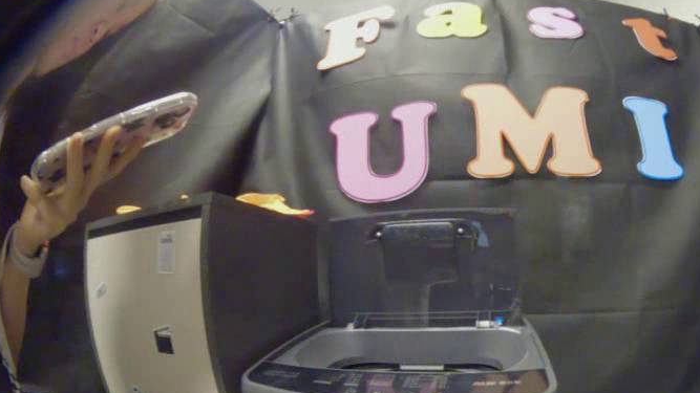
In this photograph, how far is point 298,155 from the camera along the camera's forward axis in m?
1.072

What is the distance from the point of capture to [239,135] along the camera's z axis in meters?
1.103

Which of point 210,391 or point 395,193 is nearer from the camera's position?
point 210,391

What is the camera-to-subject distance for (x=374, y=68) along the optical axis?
41.28 inches

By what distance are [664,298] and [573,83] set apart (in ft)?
2.442

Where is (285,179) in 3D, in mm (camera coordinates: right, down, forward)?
(-200, -66, 1059)

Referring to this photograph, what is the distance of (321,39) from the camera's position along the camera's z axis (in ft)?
3.901

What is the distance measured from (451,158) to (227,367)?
753mm

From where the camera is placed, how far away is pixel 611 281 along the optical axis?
63.8cm

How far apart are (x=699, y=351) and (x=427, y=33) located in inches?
55.32

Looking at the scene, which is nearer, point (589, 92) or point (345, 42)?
point (589, 92)

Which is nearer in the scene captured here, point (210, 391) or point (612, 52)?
point (210, 391)

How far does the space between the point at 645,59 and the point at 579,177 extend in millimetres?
599

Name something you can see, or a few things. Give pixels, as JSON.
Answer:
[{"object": "dark control strip", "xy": [401, 384]}, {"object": "phone", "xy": [162, 114]}, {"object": "taller cabinet", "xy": [155, 340]}]

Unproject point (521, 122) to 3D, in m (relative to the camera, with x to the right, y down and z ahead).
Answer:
(0.427, -0.250, 0.825)

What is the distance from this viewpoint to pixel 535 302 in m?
0.706

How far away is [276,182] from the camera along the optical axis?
3.511 ft

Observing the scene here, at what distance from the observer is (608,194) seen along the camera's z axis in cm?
69.4
